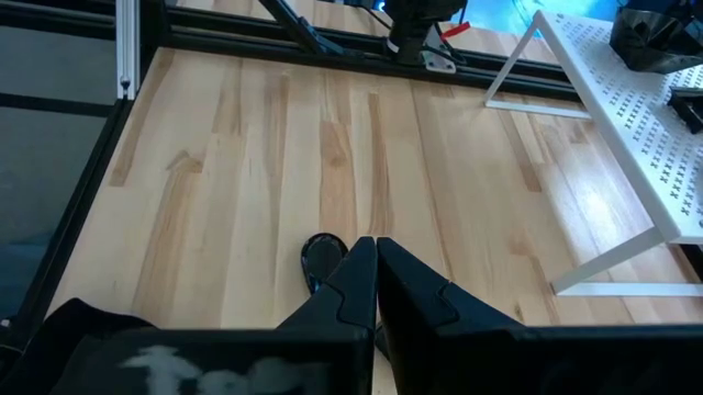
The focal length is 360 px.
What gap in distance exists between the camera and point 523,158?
51.5cm

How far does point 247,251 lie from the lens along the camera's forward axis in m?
0.361

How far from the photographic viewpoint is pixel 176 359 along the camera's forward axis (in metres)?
0.033

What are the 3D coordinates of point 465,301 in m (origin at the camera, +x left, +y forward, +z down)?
(-0.022, 0.067, 0.020)

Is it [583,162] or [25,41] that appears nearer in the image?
[583,162]

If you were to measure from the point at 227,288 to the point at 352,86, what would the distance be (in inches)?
13.31

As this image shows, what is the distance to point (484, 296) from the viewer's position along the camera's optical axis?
15.09 inches

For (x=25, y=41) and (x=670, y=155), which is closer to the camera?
(x=670, y=155)

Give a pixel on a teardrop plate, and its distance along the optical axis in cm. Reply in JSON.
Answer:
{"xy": [321, 260], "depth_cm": 36.1}

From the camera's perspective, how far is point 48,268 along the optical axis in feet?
1.034

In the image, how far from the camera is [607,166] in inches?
21.33

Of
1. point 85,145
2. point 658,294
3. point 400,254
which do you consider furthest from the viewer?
point 85,145

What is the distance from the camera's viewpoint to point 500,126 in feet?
1.785

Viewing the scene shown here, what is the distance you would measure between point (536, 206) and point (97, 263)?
19.77 inches

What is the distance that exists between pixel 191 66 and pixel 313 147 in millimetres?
212

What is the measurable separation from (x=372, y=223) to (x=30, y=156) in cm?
143.3

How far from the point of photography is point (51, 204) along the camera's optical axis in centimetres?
116.4

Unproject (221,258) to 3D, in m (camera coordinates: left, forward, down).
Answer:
(0.127, 0.351, 0.063)
